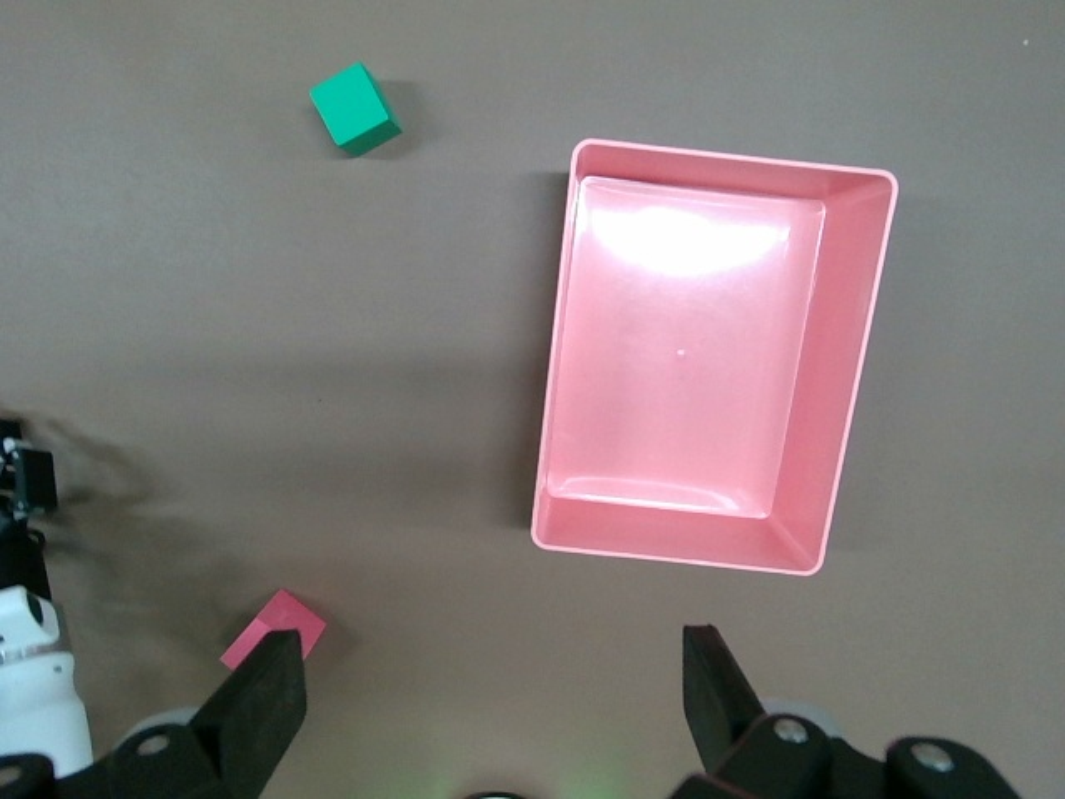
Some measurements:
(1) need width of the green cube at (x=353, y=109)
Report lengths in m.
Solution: approximately 0.055 metres
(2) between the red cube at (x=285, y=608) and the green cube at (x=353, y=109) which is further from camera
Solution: the red cube
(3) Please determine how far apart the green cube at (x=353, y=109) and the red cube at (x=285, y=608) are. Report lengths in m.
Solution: approximately 0.470 metres
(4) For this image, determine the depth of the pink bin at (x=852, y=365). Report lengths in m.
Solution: approximately 0.506 metres
